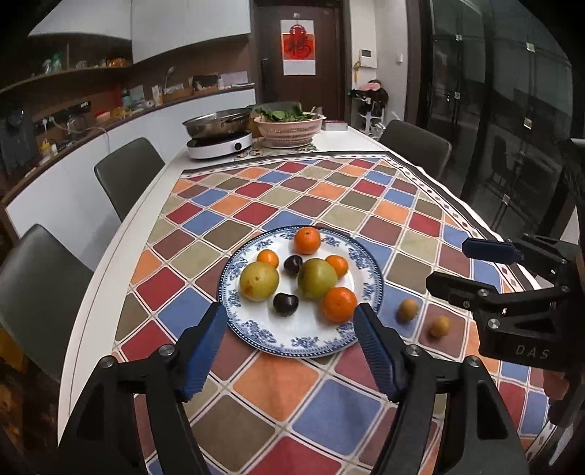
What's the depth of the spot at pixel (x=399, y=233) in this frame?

0.37 metres.

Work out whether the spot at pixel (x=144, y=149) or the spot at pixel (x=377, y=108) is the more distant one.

The spot at pixel (x=377, y=108).

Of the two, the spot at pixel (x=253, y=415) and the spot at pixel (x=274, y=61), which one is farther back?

The spot at pixel (x=274, y=61).

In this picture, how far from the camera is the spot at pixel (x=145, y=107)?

1.38 metres.

